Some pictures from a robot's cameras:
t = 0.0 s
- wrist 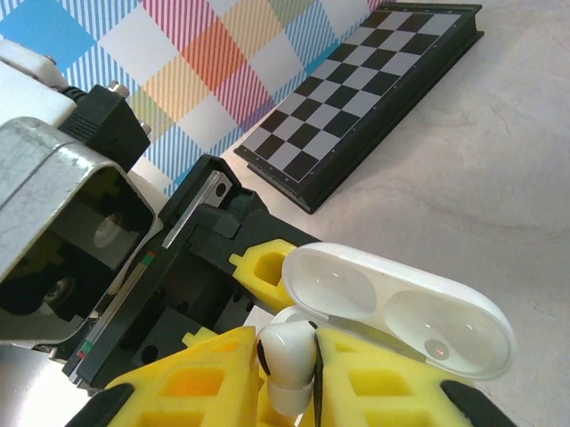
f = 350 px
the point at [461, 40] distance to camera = 0.469m
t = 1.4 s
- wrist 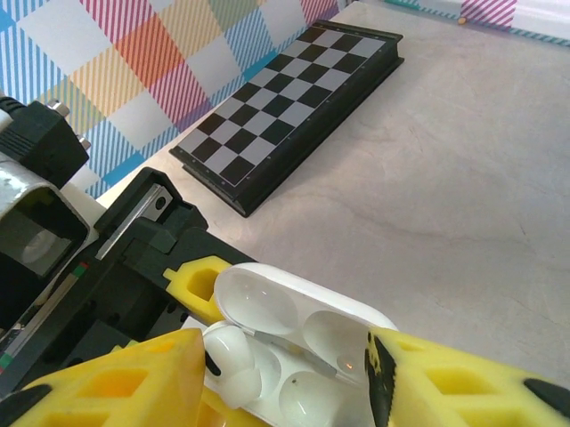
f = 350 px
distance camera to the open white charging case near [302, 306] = 0.099m
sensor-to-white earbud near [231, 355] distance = 0.101m
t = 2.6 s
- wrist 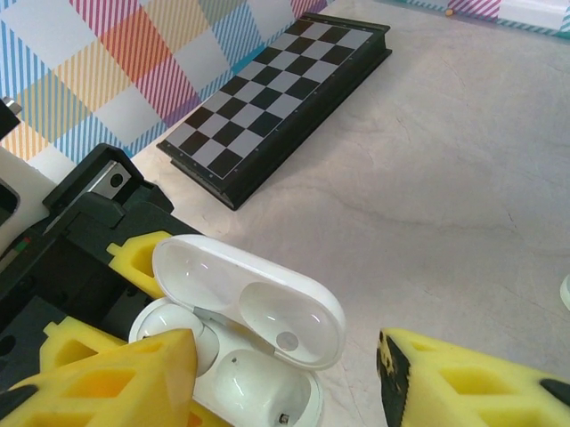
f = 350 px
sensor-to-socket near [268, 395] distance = 0.088m
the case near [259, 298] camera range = 0.090m
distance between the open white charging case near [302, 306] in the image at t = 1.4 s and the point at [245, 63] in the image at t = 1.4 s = 0.697m
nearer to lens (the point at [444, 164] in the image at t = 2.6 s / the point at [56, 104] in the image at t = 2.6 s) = the point at [444, 164] in the image at t = 2.6 s
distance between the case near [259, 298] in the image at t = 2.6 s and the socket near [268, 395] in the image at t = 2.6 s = 0.024m
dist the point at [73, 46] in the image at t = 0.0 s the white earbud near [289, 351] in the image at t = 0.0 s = 0.602m
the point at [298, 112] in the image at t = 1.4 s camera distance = 0.500m
